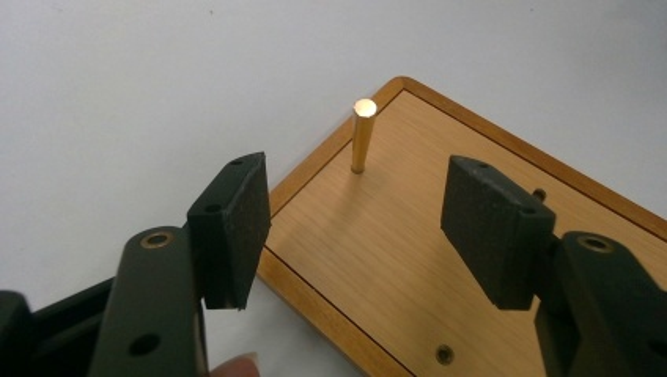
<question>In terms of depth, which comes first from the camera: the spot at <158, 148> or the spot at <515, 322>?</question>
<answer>The spot at <515, 322></answer>
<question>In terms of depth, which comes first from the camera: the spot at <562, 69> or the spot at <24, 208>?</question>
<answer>The spot at <24, 208></answer>
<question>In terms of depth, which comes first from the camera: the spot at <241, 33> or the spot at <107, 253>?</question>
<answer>The spot at <107, 253></answer>
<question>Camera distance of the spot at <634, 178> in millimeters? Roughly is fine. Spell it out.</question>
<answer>One hundred seventy-three millimetres</answer>
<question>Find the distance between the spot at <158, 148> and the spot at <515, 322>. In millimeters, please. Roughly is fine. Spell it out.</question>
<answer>One hundred eighty-three millimetres</answer>
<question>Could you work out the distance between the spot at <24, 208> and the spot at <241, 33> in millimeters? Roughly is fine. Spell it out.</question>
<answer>One hundred fifty-two millimetres</answer>
